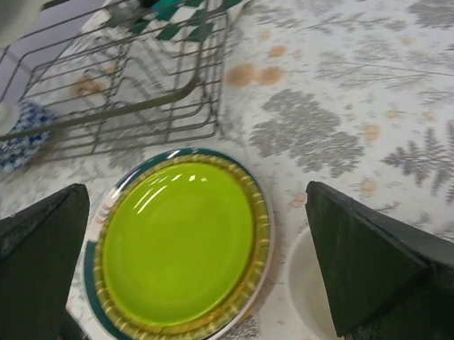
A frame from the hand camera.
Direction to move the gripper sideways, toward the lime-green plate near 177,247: left.
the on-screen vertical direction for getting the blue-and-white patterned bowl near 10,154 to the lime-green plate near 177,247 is down
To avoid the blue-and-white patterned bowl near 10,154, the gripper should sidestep right.
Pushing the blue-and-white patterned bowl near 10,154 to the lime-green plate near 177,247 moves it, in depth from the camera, closer
